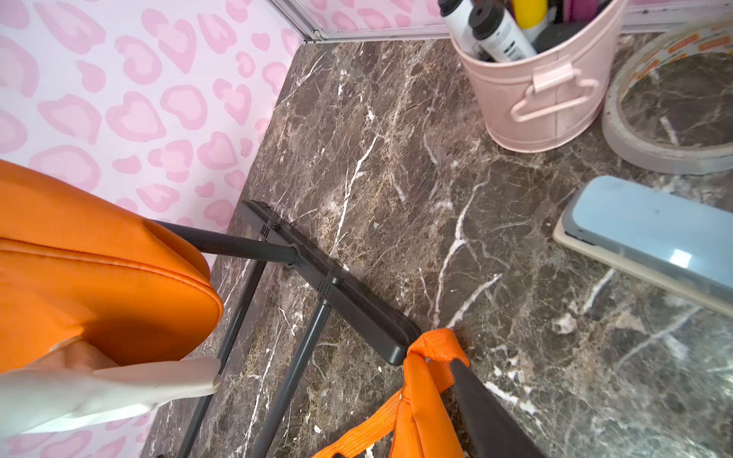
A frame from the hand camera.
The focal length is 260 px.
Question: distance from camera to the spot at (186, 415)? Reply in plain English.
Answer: The depth is 0.478 m.

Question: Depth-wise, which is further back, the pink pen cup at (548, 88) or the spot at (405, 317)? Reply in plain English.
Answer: The spot at (405, 317) is more distant.

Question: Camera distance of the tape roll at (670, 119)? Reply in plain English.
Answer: 0.179 m, roughly.

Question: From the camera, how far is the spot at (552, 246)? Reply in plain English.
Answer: It's about 0.205 m away.

